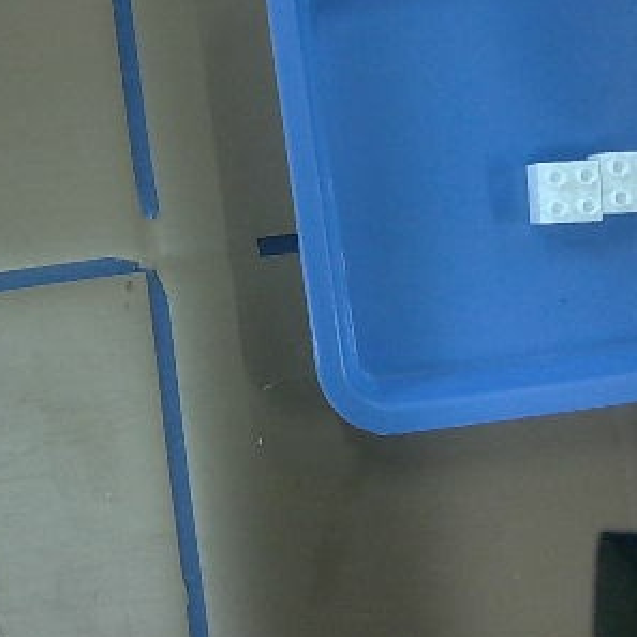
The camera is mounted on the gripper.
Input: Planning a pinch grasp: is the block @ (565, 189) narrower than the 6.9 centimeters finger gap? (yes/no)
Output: yes
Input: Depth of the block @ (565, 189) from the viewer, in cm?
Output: 51.7
